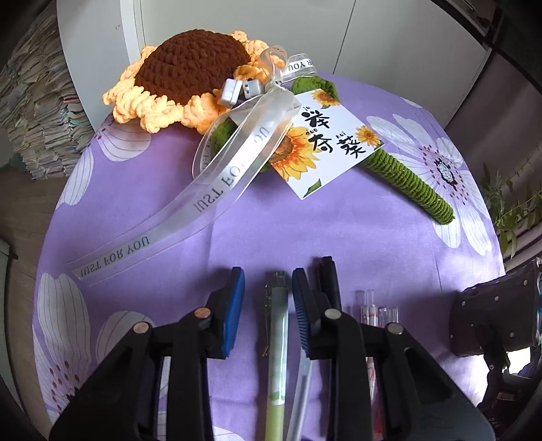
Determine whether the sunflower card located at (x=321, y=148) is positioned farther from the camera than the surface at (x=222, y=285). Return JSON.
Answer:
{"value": true}
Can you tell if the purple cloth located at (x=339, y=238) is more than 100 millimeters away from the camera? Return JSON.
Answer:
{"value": true}
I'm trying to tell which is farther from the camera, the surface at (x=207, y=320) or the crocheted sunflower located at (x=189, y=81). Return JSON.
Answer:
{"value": "crocheted sunflower located at (x=189, y=81)"}
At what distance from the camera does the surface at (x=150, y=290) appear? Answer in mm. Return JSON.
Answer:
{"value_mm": 113}
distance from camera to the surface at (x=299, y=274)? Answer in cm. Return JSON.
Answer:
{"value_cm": 11.1}
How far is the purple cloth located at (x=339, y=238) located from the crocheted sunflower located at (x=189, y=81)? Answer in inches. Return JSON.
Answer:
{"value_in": 7.3}
